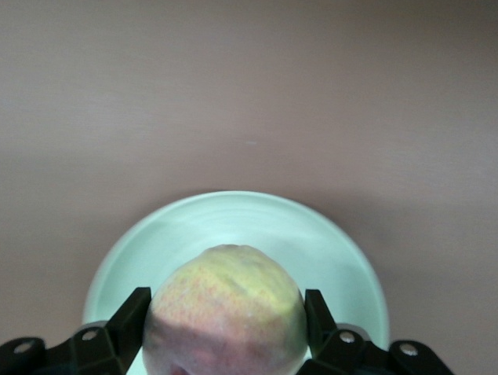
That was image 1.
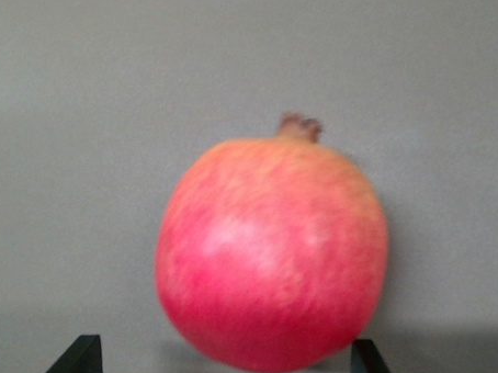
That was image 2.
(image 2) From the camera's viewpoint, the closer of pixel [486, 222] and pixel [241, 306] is pixel [241, 306].
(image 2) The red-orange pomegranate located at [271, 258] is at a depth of 11.8 cm.
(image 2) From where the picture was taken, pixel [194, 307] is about 12.5 cm away.
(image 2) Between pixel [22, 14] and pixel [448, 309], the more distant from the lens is pixel [22, 14].
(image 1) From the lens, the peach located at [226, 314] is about 11.6 cm away.
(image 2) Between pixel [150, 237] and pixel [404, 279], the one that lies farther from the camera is pixel [150, 237].
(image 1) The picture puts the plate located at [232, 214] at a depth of 23.8 cm.
